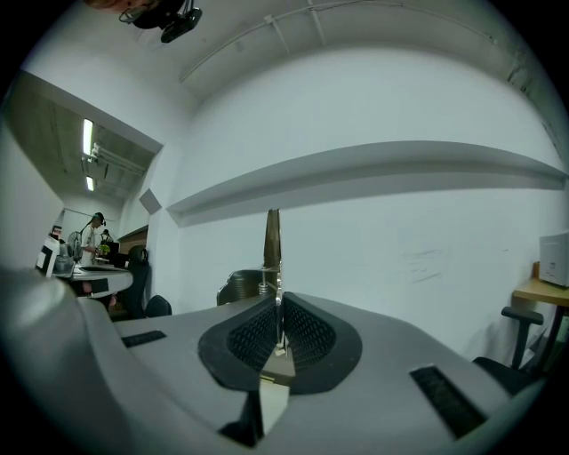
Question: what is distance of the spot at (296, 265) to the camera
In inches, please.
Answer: 23.6

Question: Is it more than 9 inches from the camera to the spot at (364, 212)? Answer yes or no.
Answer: yes

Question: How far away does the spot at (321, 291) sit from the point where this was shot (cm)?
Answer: 53.4

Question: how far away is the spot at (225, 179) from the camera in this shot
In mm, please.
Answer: 665

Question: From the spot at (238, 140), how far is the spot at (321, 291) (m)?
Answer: 0.919

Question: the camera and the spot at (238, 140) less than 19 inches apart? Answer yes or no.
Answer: no

